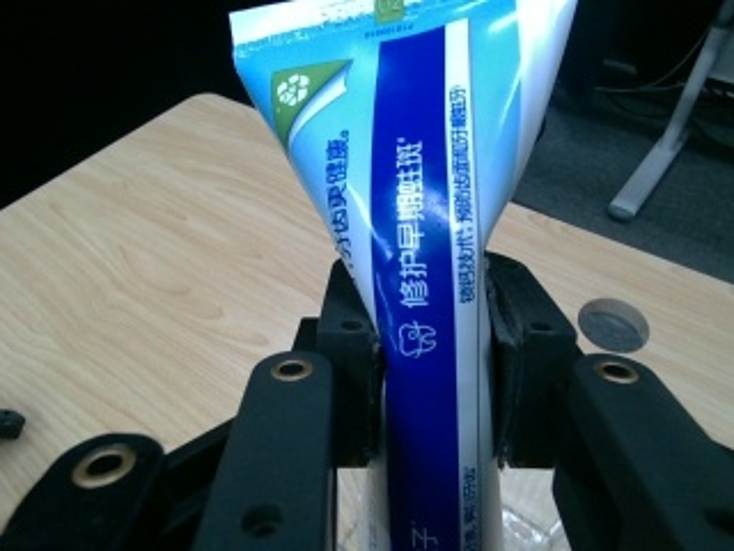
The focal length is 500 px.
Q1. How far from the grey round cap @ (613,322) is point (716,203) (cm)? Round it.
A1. 127 cm

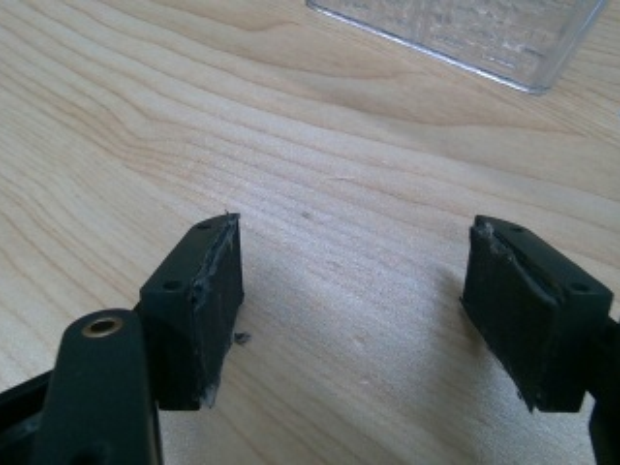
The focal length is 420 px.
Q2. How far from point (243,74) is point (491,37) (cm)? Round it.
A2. 8 cm

